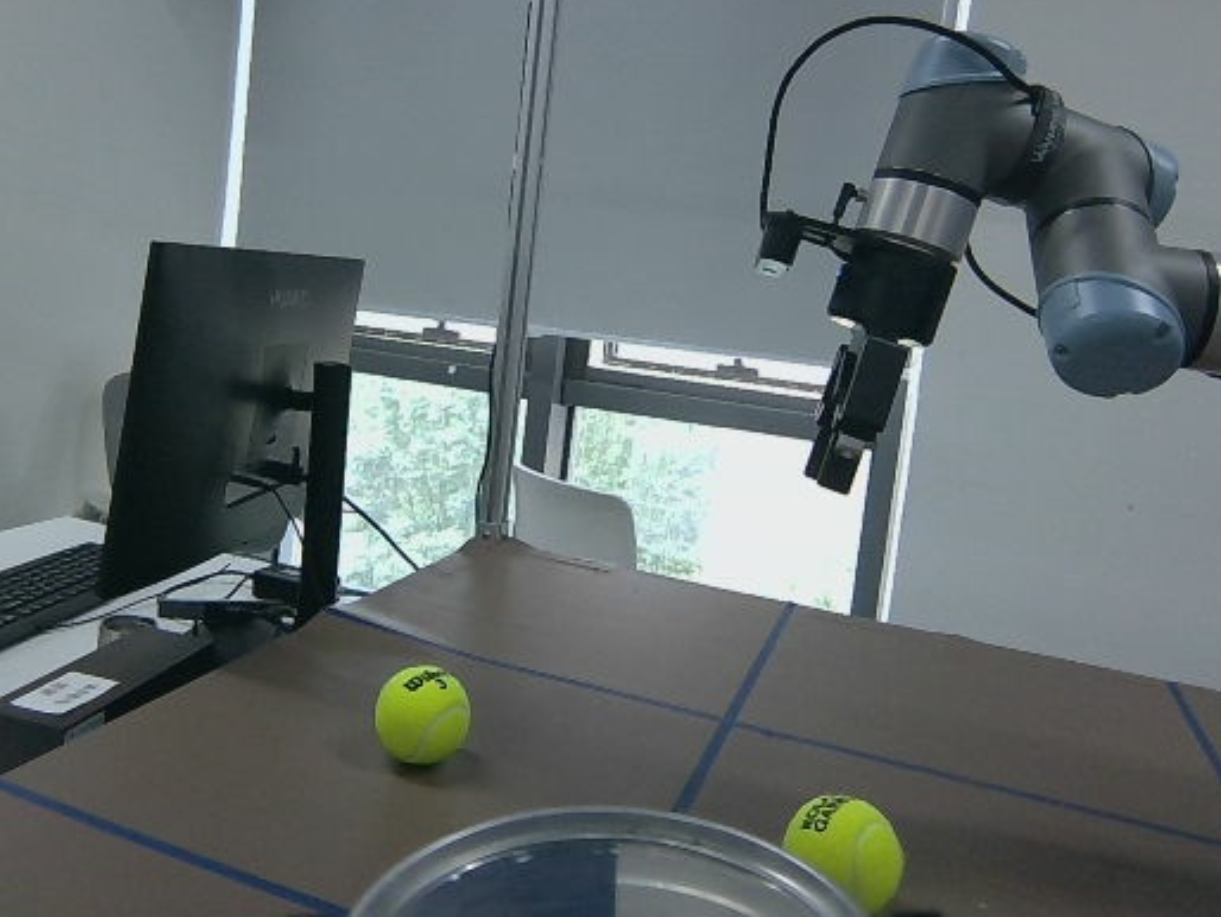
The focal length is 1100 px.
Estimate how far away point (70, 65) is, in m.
2.184
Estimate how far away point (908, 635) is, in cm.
121.3
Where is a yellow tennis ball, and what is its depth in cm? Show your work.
Location: (424, 702)
Opposite edges: (422, 666), (422, 763)
Span in the image = 763 - 666 = 97 px
Actual span ~ 6.5 cm
Distance from the camera = focal length * actual span / span in the image = 1100 * 6.5 / 97 = 73.7 cm
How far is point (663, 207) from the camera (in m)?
2.449
